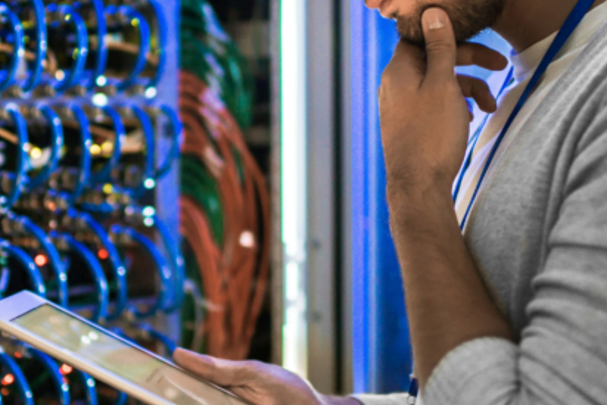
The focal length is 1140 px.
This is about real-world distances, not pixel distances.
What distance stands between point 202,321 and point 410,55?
1349mm

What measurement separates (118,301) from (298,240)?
1.16ft

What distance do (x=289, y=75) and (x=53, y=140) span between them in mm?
455

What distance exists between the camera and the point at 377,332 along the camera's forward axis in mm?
2206

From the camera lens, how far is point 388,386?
223 centimetres

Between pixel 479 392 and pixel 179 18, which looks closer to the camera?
pixel 479 392

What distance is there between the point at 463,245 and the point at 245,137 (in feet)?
4.63

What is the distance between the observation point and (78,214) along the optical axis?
2114 millimetres

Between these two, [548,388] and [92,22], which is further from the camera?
[92,22]

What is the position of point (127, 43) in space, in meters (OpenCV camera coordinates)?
(-0.36, -0.32, 2.29)

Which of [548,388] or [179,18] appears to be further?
[179,18]

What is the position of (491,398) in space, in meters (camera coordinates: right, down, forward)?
(0.14, 0.15, 0.89)

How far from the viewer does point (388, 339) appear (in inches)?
87.9

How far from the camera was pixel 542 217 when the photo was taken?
0.99 meters

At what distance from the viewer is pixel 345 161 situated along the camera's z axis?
7.03 feet

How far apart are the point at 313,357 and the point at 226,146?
50 cm

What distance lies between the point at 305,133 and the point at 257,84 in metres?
0.24

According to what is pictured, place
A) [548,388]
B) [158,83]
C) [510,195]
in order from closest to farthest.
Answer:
1. [548,388]
2. [510,195]
3. [158,83]

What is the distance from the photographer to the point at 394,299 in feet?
7.29

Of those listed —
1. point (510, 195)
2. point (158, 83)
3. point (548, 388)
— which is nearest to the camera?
point (548, 388)

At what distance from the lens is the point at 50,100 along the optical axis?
2029 mm

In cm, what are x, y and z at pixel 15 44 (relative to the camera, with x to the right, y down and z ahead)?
(-49, -27, 191)

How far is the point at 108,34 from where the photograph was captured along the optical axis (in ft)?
7.46
